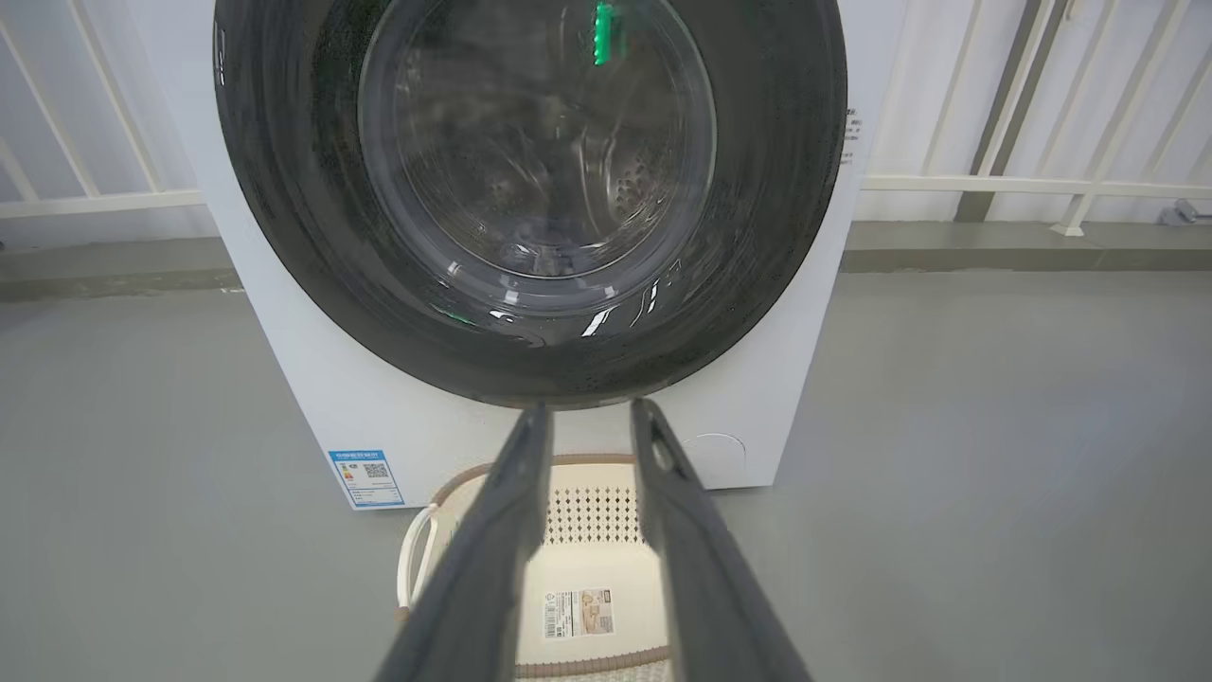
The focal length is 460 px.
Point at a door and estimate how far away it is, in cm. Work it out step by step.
Location: (285, 189)
Edges: (248, 205), (827, 205)
Span in pixels = 827 - 248 = 579 px
Physical span ~ 43.6 cm
Distance = focal length * physical span / span in pixels = 460 * 43.6 / 579 = 34.6 cm
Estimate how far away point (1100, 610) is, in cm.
47.7
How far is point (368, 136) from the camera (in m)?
0.359
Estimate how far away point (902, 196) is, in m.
1.343
